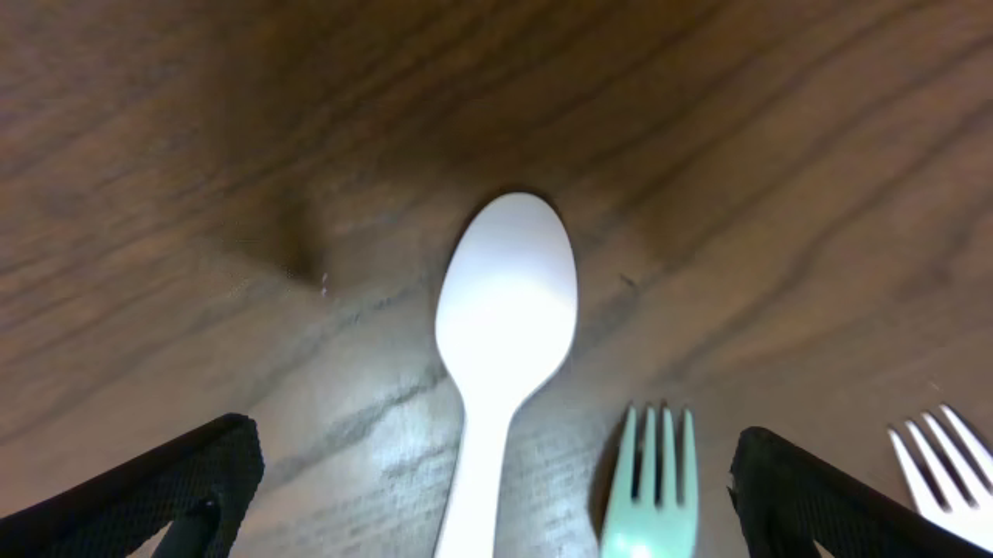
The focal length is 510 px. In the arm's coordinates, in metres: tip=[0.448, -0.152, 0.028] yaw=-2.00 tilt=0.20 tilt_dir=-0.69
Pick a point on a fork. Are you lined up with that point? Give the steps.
Fork: pixel (649, 526)
Going straight down, the gripper lands at: (485, 385)
Error right in the picture ≈ 0.044 m
Error up in the picture ≈ -0.040 m
Picture right, in the arm's axes = (cos(yaw), sin(yaw)) = (cos(-2.00), sin(-2.00)) = (-0.416, -0.909)
Picture up, in the arm's axes = (-sin(yaw), cos(yaw)) = (0.909, -0.416)
Move = error right × picture right + error up × picture up = 0.044 × (-0.416, -0.909) + (-0.040) × (0.909, -0.416) = (-0.055, -0.023) m
New position = tip + move = (0.448, -0.152) + (-0.055, -0.023) = (0.393, -0.175) m
Length of the move = √((-0.055)² + (-0.023)²) = 0.060 m
Lined up (within 0.02 m)? 0.060 ≥ 0.02, so no
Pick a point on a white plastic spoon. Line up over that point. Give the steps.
White plastic spoon: pixel (505, 324)
Going straight down, the gripper lands at: (485, 385)
Error right in the picture ≈ 0.006 m
Error up in the picture ≈ 0.017 m
Picture right, in the arm's axes = (cos(yaw), sin(yaw)) = (cos(-2.00), sin(-2.00)) = (-0.416, -0.909)
Picture up, in the arm's axes = (-sin(yaw), cos(yaw)) = (0.909, -0.416)
Move = error right × picture right + error up × picture up = 0.006 × (-0.416, -0.909) + 0.017 × (0.909, -0.416) = (0.013, -0.013) m
New position = tip + move = (0.448, -0.152) + (0.013, -0.013) = (0.461, -0.165) m
Length of the move = √(0.013² + (-0.013)²) = 0.018 m
Lined up already (within 0.02 m)? 0.018 < 0.02, so yes
